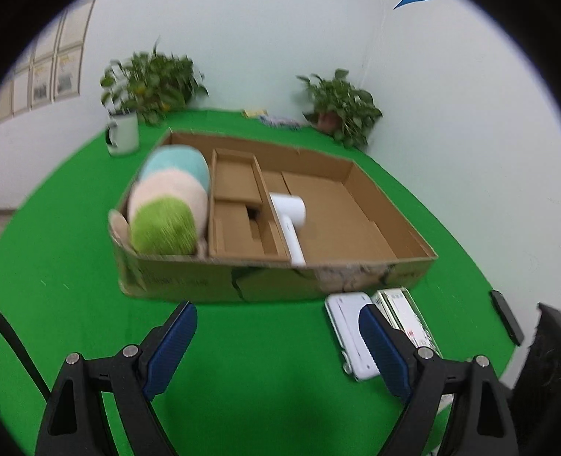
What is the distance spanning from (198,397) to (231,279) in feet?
0.38

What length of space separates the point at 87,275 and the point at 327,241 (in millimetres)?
362

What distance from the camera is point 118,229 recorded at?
6.36 inches

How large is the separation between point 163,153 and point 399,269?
0.34 metres

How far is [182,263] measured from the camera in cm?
17.4

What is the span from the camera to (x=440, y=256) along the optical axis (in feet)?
1.56

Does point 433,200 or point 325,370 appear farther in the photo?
point 433,200

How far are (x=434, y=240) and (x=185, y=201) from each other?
0.63 m

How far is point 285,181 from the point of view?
50.2cm

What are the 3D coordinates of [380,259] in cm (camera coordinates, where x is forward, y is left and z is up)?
(37.1, -17.8, -5.4)

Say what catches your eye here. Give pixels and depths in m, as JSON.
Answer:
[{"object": "striped plush toy", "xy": [167, 203], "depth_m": 0.171}, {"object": "cardboard divider insert", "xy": [239, 207], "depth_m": 0.308}, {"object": "white mug", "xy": [123, 137], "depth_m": 0.425}, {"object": "green-and-white carton", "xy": [404, 314], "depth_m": 0.243}, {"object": "flat white case", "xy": [343, 319], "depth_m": 0.230}, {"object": "white hair dryer", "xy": [290, 218], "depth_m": 0.318}]

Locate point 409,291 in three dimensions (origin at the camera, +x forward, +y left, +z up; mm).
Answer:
(340, -228, -108)

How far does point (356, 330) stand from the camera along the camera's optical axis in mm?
221

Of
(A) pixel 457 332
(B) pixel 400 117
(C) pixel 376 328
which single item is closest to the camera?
(C) pixel 376 328

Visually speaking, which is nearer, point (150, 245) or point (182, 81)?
point (150, 245)

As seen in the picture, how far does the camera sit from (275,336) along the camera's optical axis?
0.22 meters

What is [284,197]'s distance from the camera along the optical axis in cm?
32.9

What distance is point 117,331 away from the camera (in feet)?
0.55
